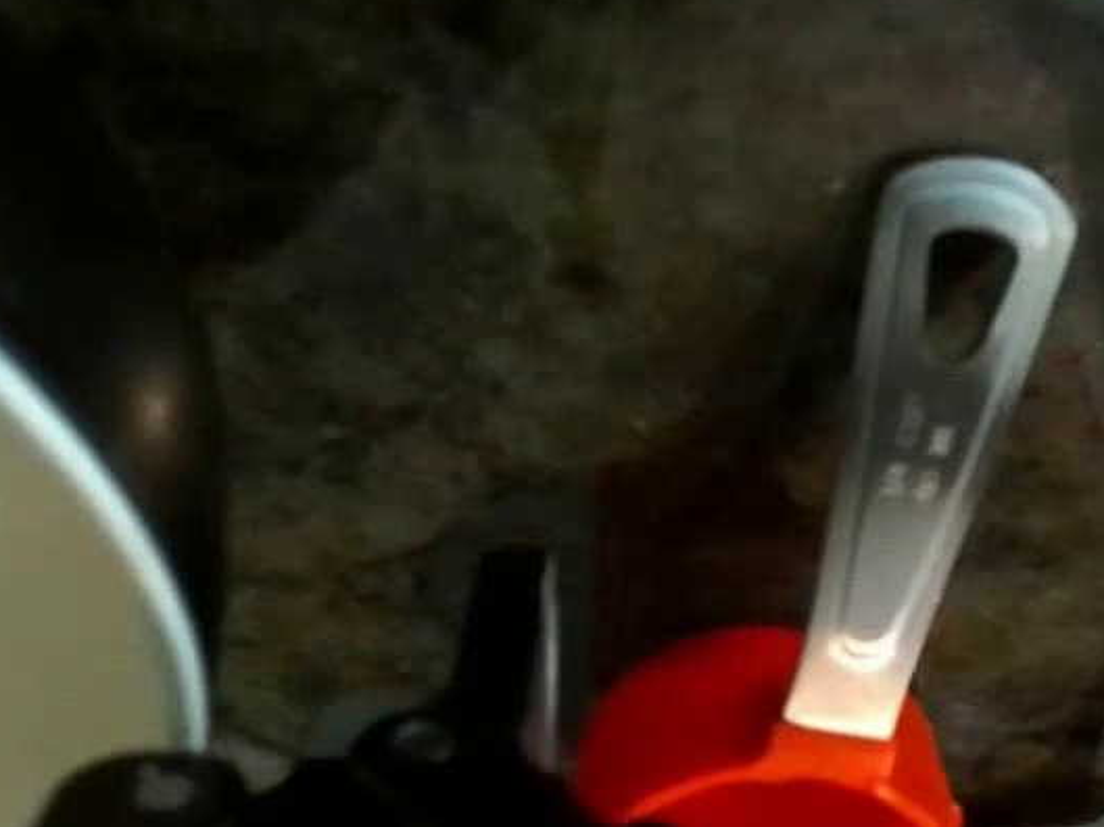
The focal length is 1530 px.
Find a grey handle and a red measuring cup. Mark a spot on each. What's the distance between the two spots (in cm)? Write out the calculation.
Grey handle: at (931, 406), depth ~ 16.1 cm
Red measuring cup: at (754, 744), depth ~ 18.1 cm
Offset across the image ~ 4.3 cm
Depth offset = 18.1 - 16.1 = 2.0 cm
Distance = sqrt(offset across the image**2 + depth offset**2) = sqrt(4.3**2 + 2.0**2) = 4.7 cm
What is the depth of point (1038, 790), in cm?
23.0
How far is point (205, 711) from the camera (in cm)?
11.8
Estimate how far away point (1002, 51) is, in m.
0.15
